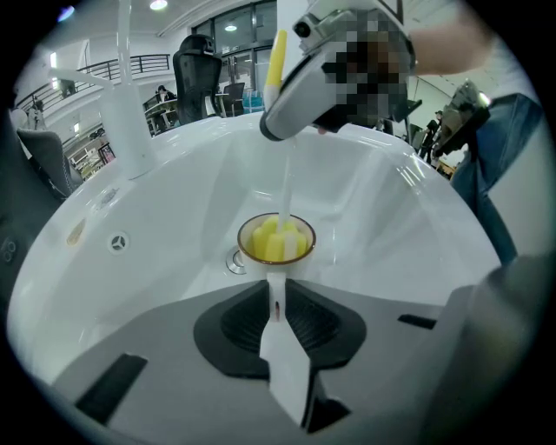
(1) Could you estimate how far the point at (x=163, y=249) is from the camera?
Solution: 14.8 cm
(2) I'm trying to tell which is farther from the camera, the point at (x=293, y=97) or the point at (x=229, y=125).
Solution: The point at (x=229, y=125)
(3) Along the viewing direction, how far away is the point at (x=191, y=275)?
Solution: 18.8 cm
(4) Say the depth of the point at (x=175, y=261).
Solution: 16.5 cm
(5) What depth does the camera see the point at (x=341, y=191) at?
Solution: 27.8 cm
